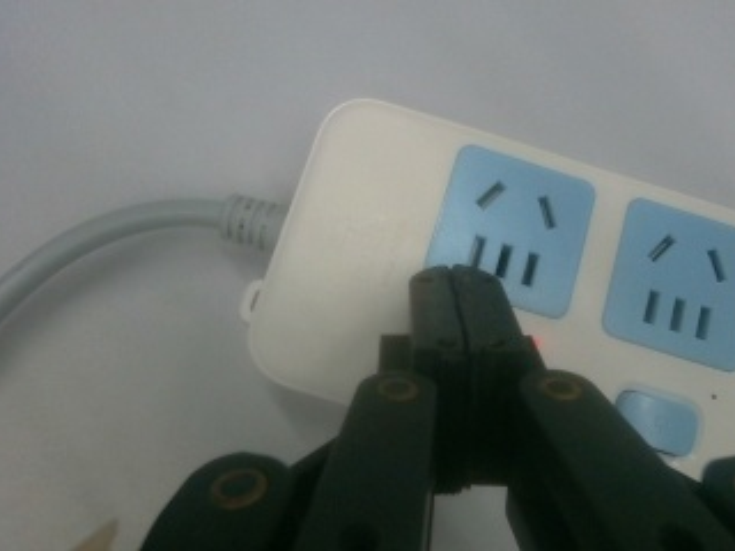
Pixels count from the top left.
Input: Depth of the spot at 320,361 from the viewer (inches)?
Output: 4.4 in
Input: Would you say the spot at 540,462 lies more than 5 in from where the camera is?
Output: no
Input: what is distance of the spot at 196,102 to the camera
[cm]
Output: 15.2 cm
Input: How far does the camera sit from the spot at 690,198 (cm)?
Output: 11.5 cm
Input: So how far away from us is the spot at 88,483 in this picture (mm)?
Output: 136 mm
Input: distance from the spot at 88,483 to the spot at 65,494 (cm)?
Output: 0.6 cm
